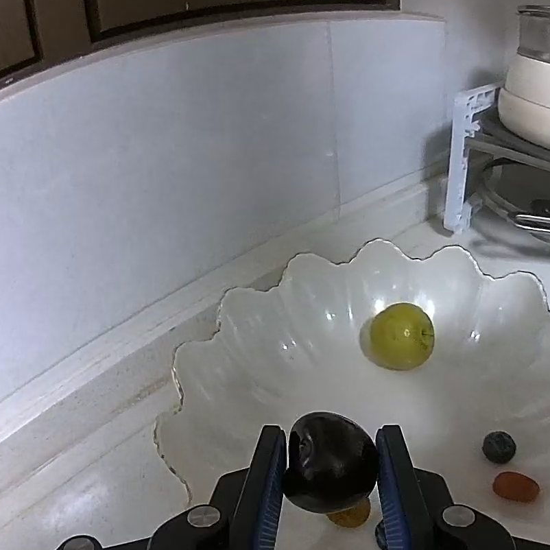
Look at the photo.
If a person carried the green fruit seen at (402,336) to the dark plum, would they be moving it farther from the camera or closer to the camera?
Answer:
closer
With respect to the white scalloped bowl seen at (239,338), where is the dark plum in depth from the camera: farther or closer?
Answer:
closer
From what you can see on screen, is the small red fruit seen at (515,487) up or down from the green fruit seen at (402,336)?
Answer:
down
